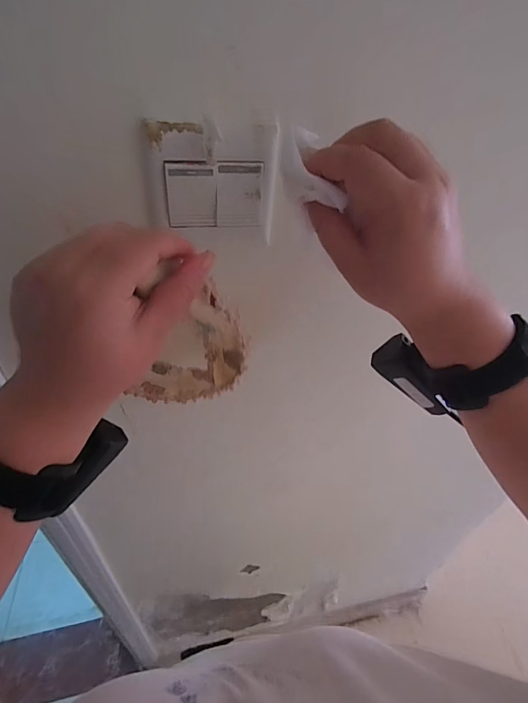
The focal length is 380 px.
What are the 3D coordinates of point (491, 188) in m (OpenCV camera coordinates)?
(0.384, -0.275, 0.635)

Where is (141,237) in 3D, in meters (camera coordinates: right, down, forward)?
(-0.063, -0.059, 0.194)

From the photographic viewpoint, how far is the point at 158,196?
0.253 m

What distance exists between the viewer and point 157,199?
254 millimetres

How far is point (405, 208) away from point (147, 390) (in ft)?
0.817

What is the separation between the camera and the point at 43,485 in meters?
0.212

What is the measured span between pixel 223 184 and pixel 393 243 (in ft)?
0.402

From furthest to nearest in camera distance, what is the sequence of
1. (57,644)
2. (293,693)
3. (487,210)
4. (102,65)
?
(57,644), (487,210), (102,65), (293,693)

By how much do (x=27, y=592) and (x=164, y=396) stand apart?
1377 millimetres

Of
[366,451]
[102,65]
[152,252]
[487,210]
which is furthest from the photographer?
[366,451]

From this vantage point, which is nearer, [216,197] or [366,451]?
[216,197]

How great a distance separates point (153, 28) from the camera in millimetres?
302

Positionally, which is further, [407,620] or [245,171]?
[407,620]

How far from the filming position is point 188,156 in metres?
0.239

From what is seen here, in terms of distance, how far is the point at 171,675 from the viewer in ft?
0.804

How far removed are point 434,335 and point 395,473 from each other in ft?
2.936

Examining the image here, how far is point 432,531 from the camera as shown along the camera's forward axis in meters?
1.070

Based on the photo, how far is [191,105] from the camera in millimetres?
345

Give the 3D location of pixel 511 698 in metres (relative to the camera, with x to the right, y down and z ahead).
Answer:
(0.130, 0.182, 0.198)

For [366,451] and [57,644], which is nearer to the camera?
[366,451]

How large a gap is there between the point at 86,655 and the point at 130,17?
149.6 cm

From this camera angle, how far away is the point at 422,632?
1254 mm

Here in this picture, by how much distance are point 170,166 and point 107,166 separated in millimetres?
101
